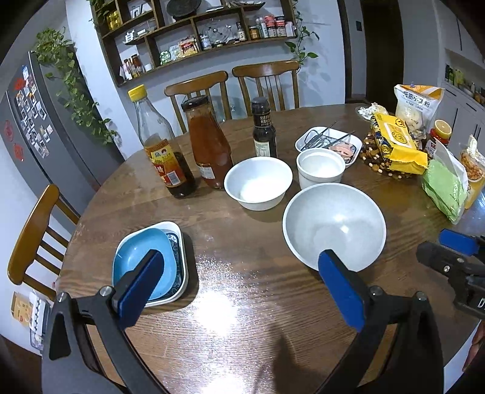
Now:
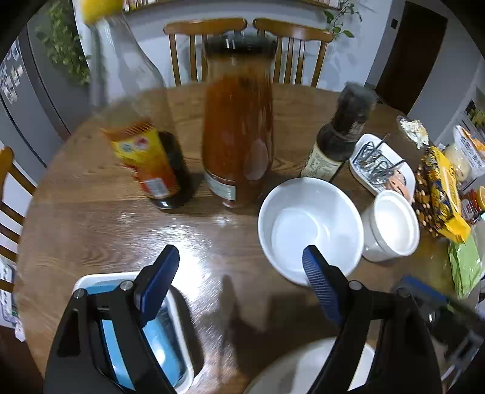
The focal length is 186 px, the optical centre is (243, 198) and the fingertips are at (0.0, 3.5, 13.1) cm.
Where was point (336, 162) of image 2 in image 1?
[265, 142]
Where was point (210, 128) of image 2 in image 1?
[193, 141]
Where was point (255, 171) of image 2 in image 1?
[219, 158]
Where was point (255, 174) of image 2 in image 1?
[221, 162]
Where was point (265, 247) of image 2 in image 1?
[233, 196]
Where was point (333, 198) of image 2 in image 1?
[271, 163]
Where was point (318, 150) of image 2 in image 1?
[255, 141]
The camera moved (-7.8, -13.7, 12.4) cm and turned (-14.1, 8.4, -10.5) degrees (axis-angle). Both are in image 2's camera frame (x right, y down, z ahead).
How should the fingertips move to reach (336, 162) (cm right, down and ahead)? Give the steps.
In image 1: (265, 142)
Lens distortion: too large to triangulate
Depth ≈ 17.7 cm
Right of the camera ≈ 9.8 cm
Down from the camera ≈ -3.8 cm
Offset = (right, down, depth) - fingertips = (9.8, -3.8, 17.7) - (0.0, 3.5, 13.1) = (9.8, -7.3, 4.6) cm
Between the fingers? no
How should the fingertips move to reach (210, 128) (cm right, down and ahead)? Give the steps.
In image 1: (193, 141)
Lens distortion: too large to triangulate
Depth ≈ 13.6 cm
Right of the camera ≈ -2.6 cm
Down from the camera ≈ -5.4 cm
Offset = (right, down, depth) - fingertips = (-2.6, -5.4, 13.6) - (0.0, 3.5, 13.1) = (-2.6, -8.9, 0.5) cm
Between the fingers? no
